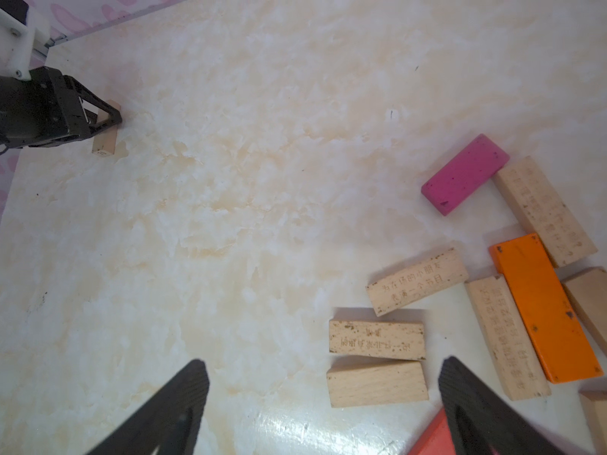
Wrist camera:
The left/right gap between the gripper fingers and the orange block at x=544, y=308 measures 15.3cm to the right.
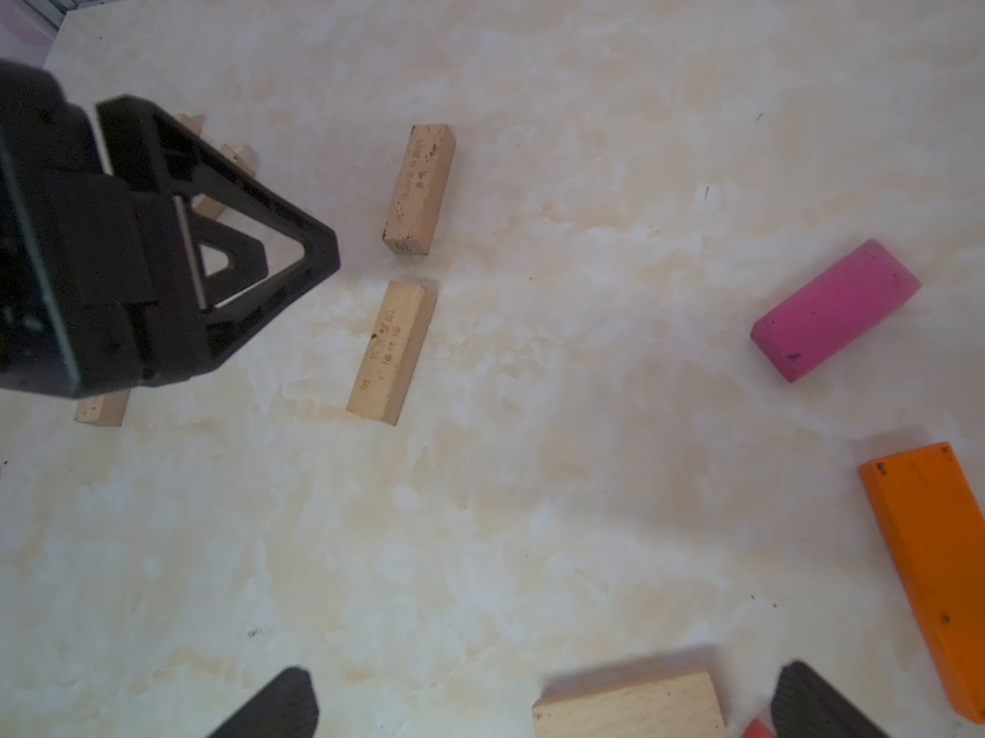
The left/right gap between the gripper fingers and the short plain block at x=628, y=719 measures 3.7cm to the right.
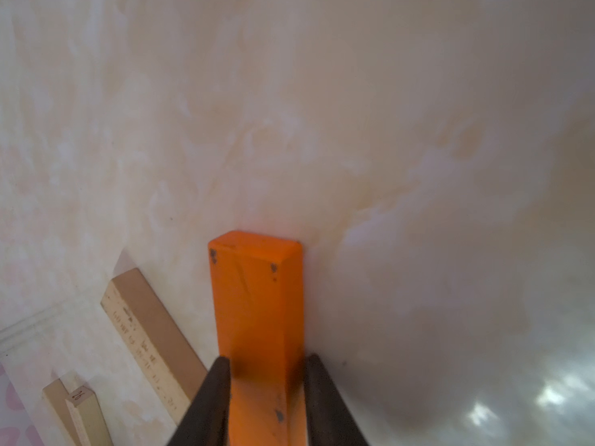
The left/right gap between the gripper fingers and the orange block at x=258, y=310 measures 0.2cm to the left.
